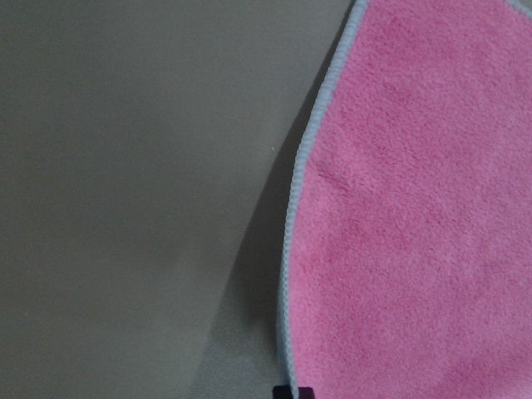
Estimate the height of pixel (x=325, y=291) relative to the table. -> Its height is 0.0 cm.
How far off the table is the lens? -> The camera is at 17.7 cm.
